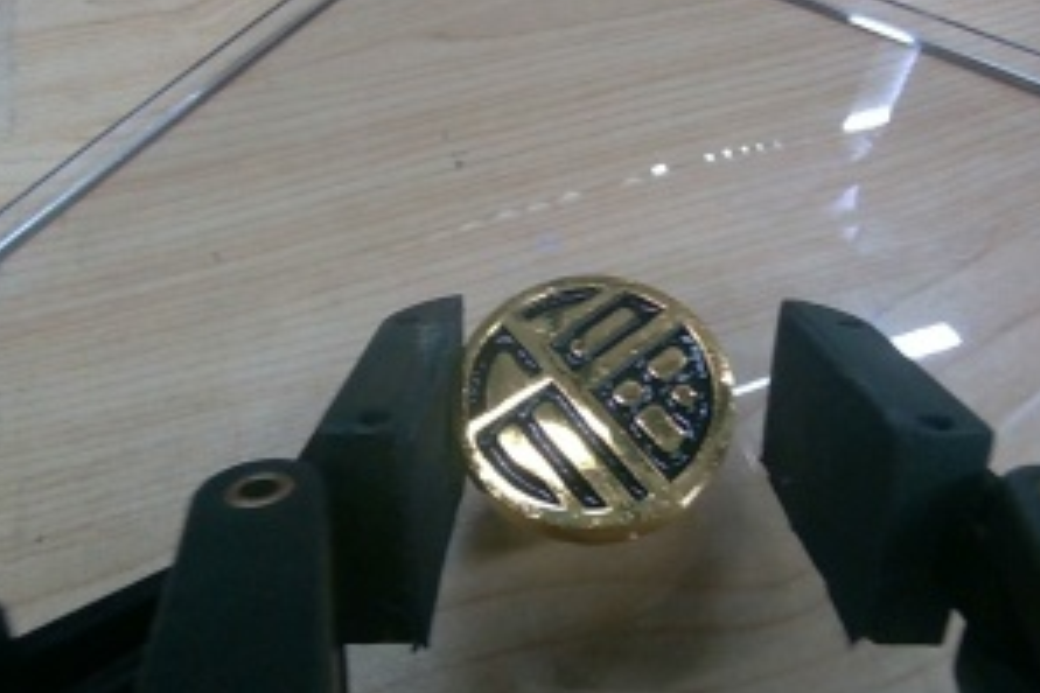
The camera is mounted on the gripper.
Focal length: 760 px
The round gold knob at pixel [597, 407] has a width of 0.027 meters.
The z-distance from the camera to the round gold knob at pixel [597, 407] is 0.086 meters.
